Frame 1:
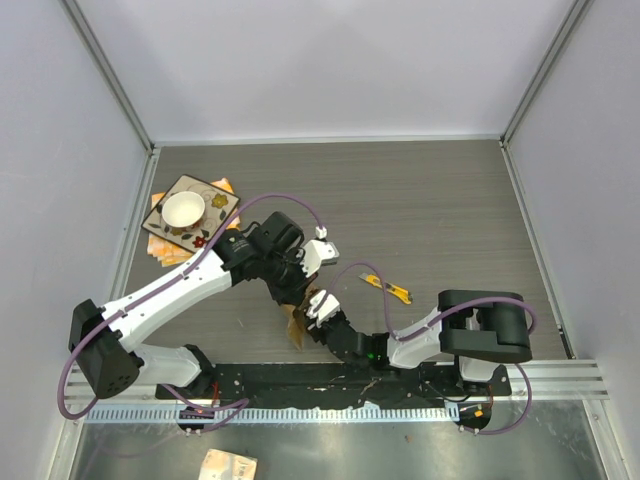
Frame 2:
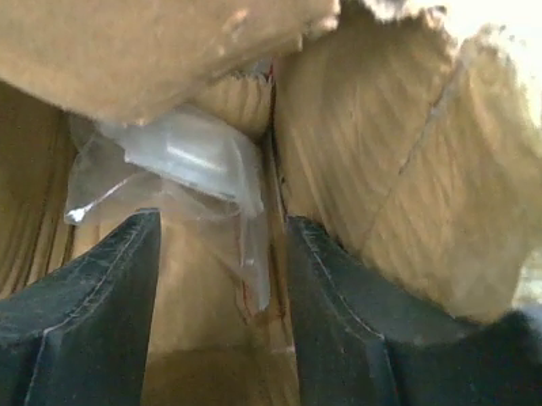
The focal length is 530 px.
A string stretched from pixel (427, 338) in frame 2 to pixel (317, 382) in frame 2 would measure 4 cm.
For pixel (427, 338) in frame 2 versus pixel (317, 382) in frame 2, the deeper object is pixel (317, 382) in frame 2.
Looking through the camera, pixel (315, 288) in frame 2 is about 10 cm away.
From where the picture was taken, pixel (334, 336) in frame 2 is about 8 cm away.
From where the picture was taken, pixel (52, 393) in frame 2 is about 6 cm away.
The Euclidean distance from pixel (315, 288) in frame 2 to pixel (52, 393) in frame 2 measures 5 cm.
